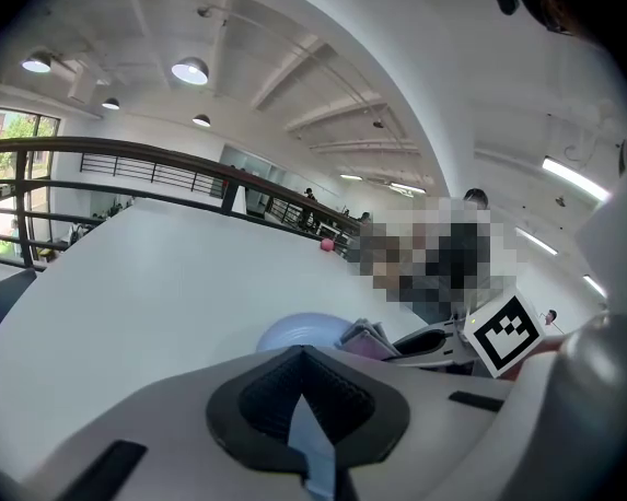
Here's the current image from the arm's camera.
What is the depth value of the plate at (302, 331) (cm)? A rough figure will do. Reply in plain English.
Looking through the camera, the plate at (302, 331) is about 23cm away.

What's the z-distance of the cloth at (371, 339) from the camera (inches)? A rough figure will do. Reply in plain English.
The cloth at (371, 339) has a depth from the camera of 8in.

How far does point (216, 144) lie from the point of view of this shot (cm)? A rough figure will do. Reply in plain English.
The depth of point (216, 144) is 463cm.

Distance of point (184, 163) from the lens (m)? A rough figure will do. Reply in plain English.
The camera is separated from point (184, 163) by 0.61m.

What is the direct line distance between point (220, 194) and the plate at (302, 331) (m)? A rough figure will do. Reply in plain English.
The distance separating point (220, 194) and the plate at (302, 331) is roughly 6.93m.

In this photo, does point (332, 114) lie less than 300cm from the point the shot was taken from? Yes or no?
No.

